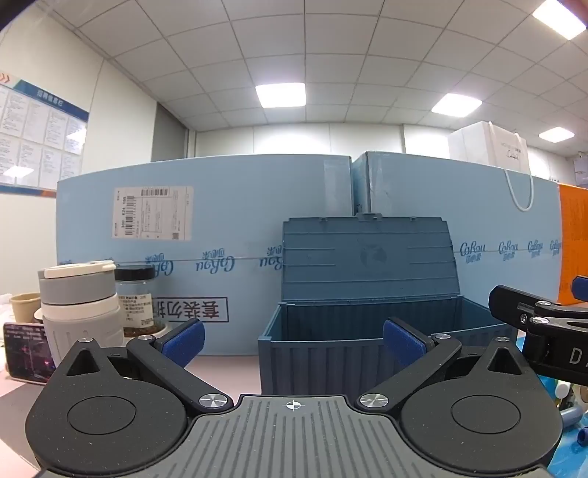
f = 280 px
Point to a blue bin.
[367, 342]
